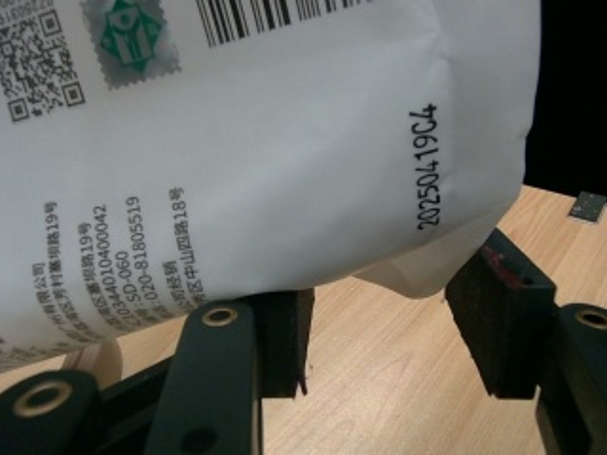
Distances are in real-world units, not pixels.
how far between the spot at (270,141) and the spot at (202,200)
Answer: roughly 0.015m
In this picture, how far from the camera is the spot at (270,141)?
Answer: It's 0.064m away.
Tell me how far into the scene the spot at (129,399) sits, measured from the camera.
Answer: 0.068m from the camera.
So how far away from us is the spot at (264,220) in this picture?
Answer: Roughly 0.066m from the viewpoint.
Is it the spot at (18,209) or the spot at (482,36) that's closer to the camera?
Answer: The spot at (482,36) sits closer.
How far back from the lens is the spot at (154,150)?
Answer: Maybe 0.071m.
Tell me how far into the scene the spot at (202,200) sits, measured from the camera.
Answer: Somewhere near 0.068m.
